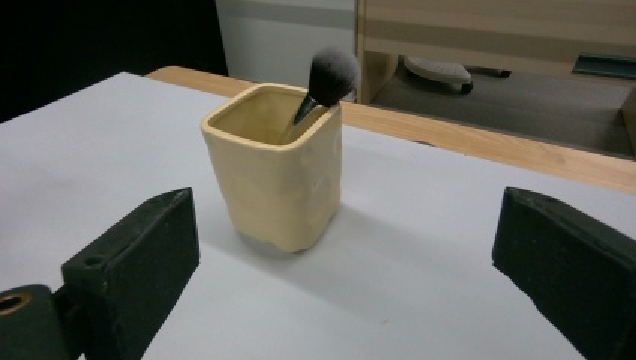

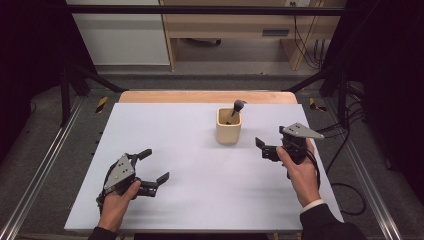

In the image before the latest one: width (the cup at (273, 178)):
0.098 meters
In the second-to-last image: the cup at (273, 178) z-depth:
0.209 meters
